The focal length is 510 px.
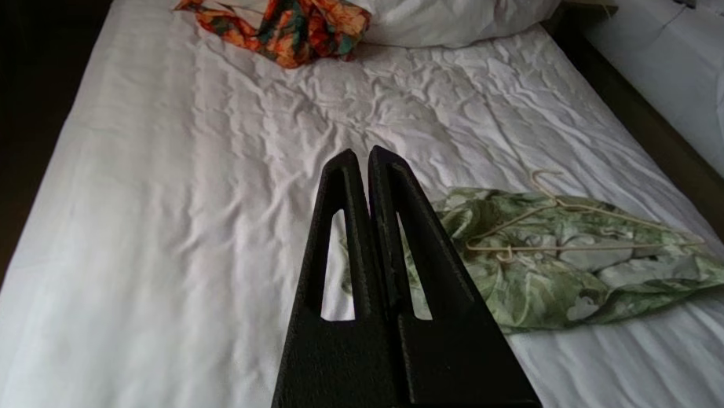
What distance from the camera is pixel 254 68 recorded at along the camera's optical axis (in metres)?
1.079

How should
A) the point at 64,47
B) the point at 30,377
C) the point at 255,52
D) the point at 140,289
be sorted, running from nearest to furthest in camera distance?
the point at 30,377, the point at 140,289, the point at 255,52, the point at 64,47

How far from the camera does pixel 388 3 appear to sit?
1.191 metres

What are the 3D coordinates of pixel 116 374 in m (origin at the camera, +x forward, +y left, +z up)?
(0.568, 0.287, -0.199)

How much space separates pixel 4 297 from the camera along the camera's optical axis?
0.602 meters

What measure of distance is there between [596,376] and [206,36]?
3.304 ft

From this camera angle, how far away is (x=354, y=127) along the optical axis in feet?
3.290

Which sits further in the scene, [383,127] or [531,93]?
[531,93]

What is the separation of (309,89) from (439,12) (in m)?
0.397

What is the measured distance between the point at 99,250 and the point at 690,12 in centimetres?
196.3

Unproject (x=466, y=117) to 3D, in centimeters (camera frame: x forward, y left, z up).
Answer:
(109.5, -22.0, 18.5)

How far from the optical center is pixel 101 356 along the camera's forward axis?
0.578 meters

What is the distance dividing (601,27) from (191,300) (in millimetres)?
1972

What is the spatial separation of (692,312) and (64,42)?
7.963ft

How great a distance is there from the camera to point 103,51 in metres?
1.018

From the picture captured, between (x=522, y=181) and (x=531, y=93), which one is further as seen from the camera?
(x=531, y=93)

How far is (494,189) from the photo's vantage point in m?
0.905

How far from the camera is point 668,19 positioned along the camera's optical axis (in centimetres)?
174.6

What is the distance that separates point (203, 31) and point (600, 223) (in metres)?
0.920

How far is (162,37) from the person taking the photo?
1088 mm

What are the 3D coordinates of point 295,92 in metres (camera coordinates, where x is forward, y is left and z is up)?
(1.053, 0.143, 0.236)

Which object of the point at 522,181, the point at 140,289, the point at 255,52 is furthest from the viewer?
the point at 255,52
